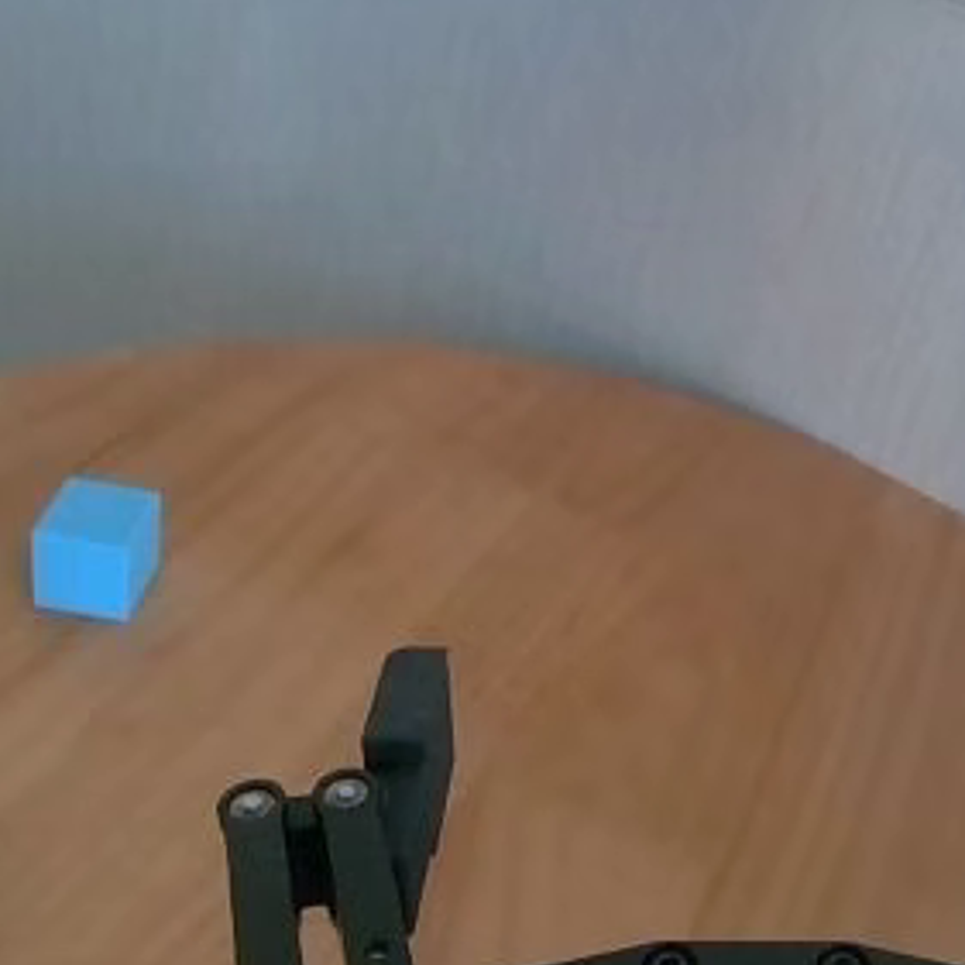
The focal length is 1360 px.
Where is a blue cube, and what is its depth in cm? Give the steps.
Pixel: (94, 561)
Endpoints: (83, 617), (108, 481)
Span in the image = √((108 − 83)² + (617 − 481)²) = 138 px
Real span ≈ 4.3 cm
Distance = focal length × real span / span in the image = 1360 × 4.3 / 138 = 42.4 cm
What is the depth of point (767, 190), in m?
0.592
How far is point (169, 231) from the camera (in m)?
0.862
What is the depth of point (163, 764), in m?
0.386
